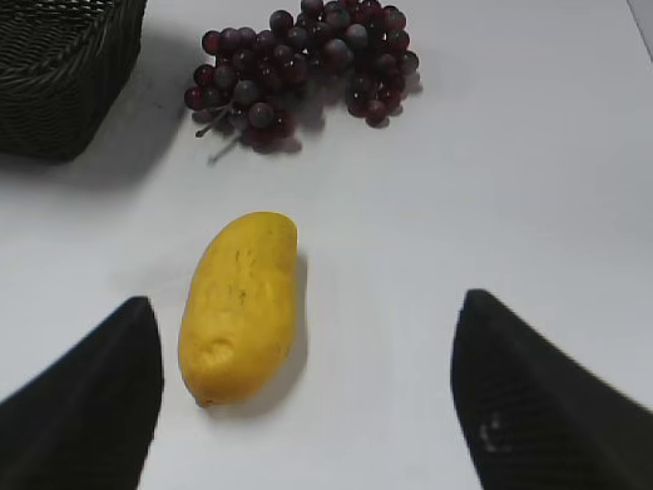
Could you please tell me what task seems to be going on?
Possibly picking up fruit
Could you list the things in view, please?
Yellow fruit, dark red grapes, black woven basket, gripper fingers, white surface
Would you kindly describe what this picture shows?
A yellow mango-like fruit lies on a white surface between two dark gripper fingers, with dark red grapes and part of a black woven basket behind it.
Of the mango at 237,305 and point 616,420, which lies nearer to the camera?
point 616,420
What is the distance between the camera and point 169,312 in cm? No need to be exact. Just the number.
38
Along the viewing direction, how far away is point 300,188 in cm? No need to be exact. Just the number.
44
